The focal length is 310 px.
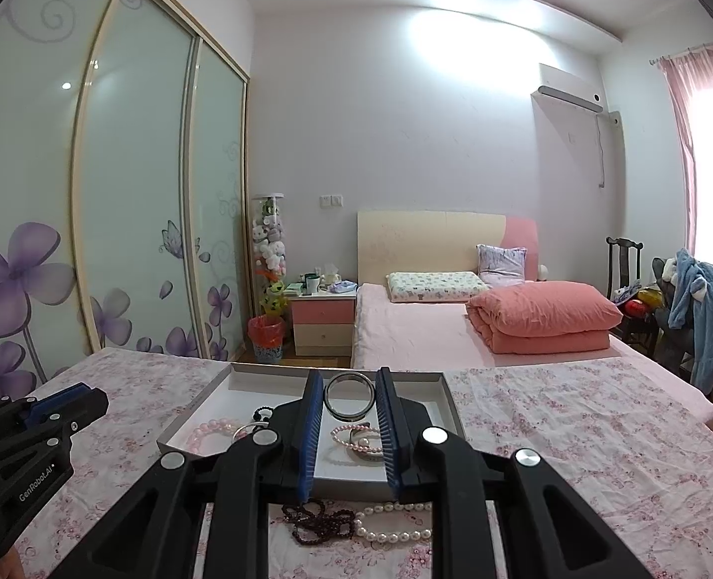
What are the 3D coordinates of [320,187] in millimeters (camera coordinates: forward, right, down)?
(2279, -278, -789)

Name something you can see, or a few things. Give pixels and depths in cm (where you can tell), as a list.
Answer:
- bed (449, 321): 159.4 cm
- nightstand (323, 317): 212.0 cm
- pink floral cloth (598, 451)
- sliding wardrobe (101, 217): 85.4 cm
- dark bead bracelet (316, 517)
- white pearl strand (393, 522)

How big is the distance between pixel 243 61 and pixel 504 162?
2296mm

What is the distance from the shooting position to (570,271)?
7.619 ft

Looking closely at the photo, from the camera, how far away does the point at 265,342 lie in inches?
80.55

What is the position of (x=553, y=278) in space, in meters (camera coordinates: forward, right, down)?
(2.342, 1.757, -0.115)

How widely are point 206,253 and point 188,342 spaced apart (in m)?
0.552

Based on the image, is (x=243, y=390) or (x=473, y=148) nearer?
(x=243, y=390)

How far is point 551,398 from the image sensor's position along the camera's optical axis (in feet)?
1.244

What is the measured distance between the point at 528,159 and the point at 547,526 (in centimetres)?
280.2

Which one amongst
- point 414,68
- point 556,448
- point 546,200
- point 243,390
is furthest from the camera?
point 546,200

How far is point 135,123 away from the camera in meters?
0.950

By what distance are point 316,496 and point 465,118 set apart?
2.624 metres

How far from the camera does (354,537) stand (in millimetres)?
197

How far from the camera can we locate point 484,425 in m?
0.344

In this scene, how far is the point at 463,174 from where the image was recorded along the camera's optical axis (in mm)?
2215

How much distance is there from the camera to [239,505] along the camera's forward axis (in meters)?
0.050

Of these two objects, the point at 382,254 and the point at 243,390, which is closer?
the point at 243,390
